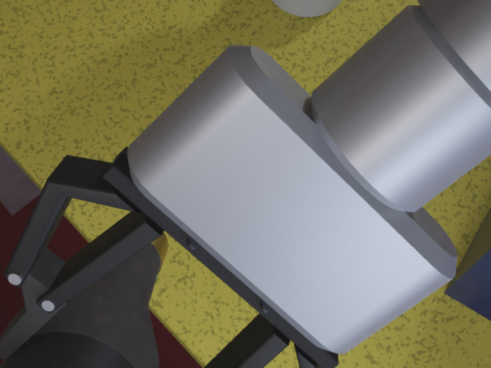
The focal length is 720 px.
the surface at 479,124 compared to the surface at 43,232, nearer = The surface at 479,124
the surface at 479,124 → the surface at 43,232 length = 14.4 centimetres
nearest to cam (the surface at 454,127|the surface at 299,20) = The surface at 454,127
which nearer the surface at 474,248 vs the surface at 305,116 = The surface at 305,116
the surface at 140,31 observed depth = 72.8 centimetres
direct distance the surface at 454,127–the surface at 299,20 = 56.3 centimetres
